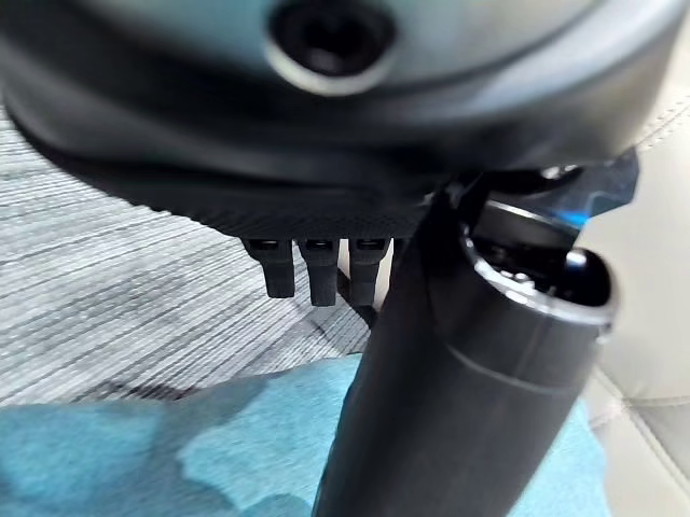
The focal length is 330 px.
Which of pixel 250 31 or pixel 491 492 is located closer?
pixel 250 31

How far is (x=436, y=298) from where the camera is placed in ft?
0.207

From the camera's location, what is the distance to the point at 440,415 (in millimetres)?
66

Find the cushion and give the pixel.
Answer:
(163, 453)

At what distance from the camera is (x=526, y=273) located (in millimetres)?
64

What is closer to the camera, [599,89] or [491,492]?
[599,89]

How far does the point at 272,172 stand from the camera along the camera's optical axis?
0.058 meters

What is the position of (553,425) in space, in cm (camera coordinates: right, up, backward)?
(3.9, -3.1, -6.6)

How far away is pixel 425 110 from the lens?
5.2 centimetres

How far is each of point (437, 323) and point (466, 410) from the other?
0.72 inches

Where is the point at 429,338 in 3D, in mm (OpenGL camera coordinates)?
(14, -14, -65)

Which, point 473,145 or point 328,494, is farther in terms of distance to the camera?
point 328,494

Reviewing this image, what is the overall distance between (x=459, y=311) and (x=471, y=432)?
26 millimetres

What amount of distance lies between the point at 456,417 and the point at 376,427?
0.062ft

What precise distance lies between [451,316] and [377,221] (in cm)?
2.9

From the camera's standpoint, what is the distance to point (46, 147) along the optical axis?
0.200ft

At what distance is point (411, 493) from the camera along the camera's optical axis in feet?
0.237

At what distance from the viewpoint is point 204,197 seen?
65mm
